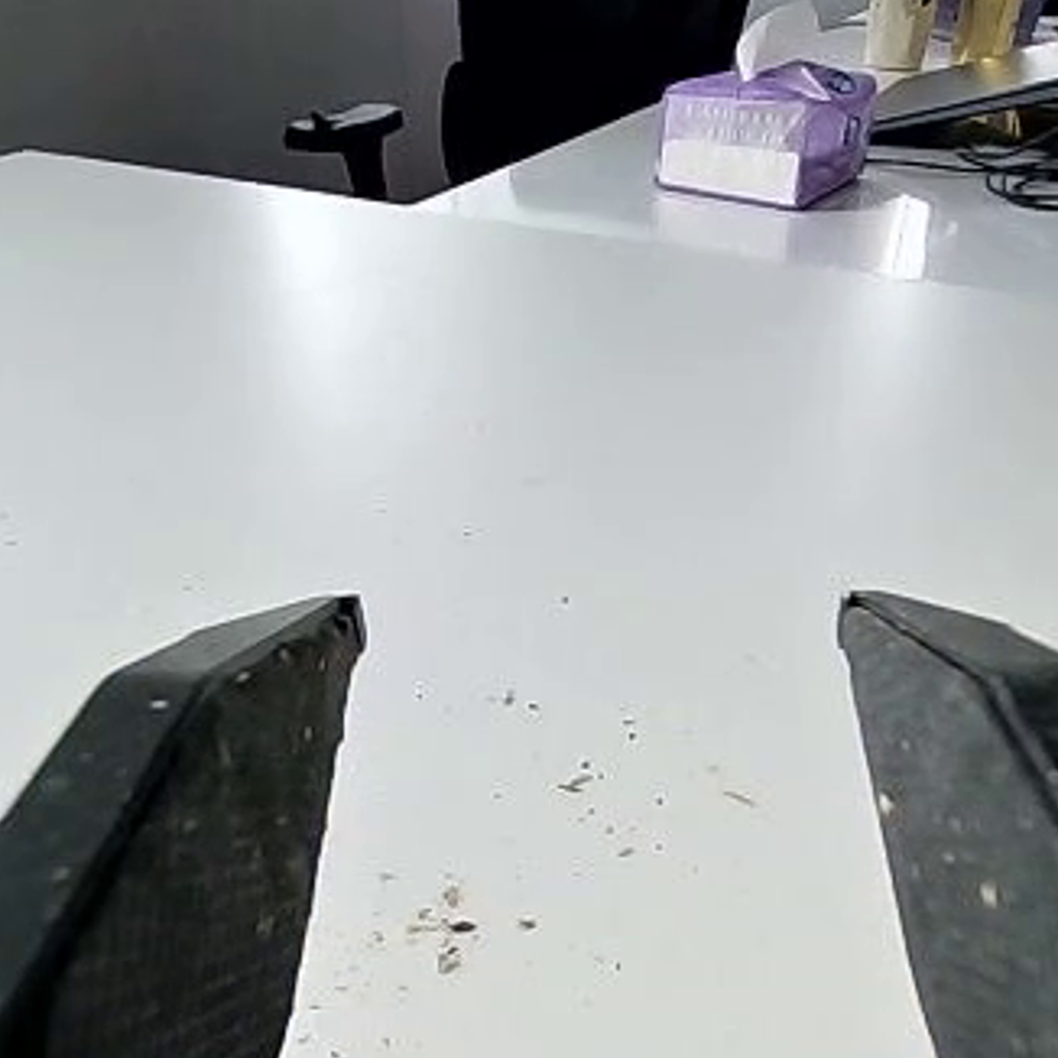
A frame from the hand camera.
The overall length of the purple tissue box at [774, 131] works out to 12.3 cm.
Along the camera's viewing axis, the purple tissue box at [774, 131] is 55.4 cm out.
